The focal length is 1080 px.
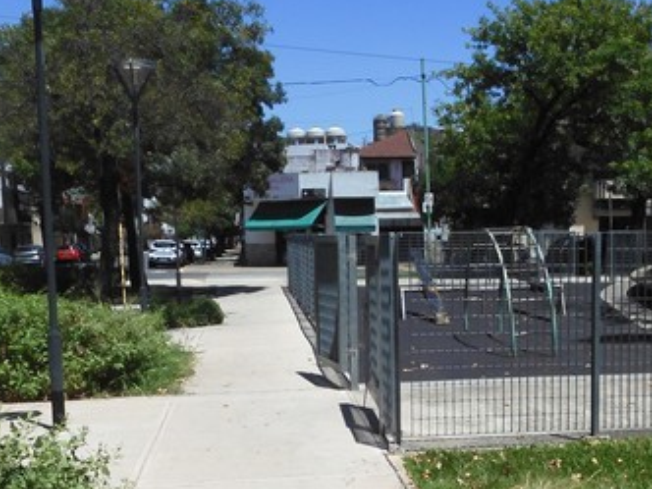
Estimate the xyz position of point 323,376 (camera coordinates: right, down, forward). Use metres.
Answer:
(-0.03, 1.56, 12.80)

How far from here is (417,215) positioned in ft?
187

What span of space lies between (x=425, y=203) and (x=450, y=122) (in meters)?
8.26

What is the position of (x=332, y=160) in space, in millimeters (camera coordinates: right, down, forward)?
(548, -5574, 73320)

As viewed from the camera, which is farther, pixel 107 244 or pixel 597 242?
pixel 107 244

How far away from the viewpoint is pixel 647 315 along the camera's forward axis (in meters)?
9.17

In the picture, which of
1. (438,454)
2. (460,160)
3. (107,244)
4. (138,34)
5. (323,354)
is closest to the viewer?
(438,454)

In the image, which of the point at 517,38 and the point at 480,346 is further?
the point at 517,38

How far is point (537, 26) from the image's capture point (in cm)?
3307

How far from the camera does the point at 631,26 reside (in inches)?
1296

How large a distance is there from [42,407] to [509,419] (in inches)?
192

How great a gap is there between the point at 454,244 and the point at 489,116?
87.0ft

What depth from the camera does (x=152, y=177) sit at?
27.6 meters

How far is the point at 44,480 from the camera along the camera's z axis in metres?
5.37

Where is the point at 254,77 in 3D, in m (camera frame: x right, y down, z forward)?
(-2.16, -5.15, 34.77)

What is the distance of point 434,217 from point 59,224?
2043 centimetres

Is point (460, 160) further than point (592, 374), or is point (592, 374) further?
point (460, 160)

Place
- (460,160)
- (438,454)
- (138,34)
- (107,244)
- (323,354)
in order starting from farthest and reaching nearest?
(460,160) > (107,244) > (138,34) > (323,354) > (438,454)

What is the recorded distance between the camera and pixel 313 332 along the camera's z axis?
1801cm

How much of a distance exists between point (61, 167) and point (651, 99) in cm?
1332

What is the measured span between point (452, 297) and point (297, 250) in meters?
14.9

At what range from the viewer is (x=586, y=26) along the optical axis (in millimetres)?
32750

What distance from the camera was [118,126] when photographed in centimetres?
2382
